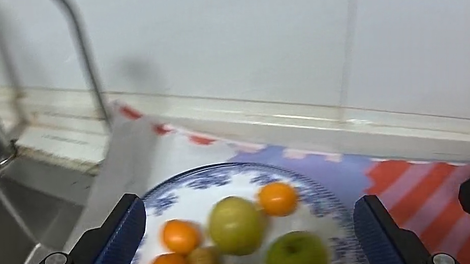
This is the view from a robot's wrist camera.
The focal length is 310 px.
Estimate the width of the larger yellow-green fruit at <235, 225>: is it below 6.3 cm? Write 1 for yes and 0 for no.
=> 1
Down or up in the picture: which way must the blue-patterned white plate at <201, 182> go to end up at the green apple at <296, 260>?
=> Down.
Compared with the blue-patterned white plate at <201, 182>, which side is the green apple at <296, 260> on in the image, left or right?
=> Right.
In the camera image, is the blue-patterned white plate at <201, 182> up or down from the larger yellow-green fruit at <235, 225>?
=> Up.
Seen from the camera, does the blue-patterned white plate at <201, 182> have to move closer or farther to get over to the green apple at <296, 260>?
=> Closer.
